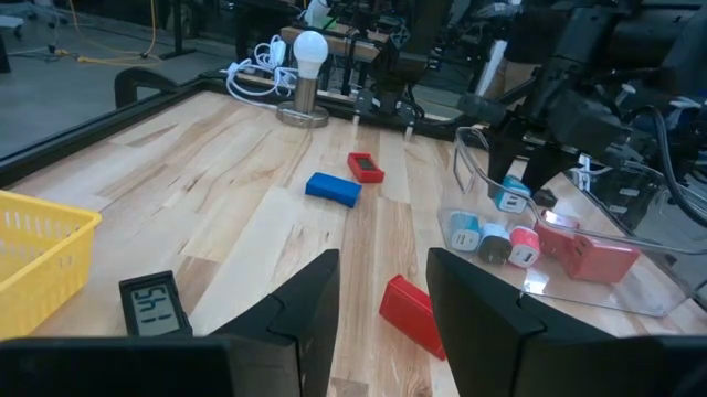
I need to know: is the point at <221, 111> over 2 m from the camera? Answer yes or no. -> no
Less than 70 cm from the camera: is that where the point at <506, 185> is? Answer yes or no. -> yes
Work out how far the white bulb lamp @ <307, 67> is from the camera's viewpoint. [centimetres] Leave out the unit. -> 61.9
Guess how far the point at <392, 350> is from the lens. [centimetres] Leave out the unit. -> 26.4
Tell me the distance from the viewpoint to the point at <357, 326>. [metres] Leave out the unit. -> 0.278
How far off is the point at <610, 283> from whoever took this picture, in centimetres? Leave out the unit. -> 37.1
